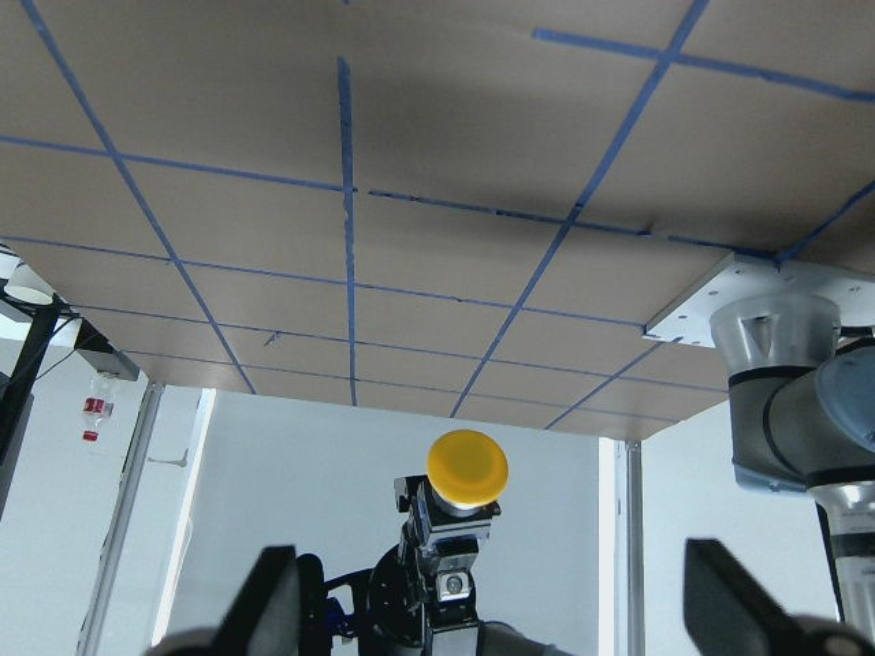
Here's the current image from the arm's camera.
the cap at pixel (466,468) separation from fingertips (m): 0.206
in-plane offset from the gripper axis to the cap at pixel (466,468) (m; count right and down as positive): 0.003, 0.045
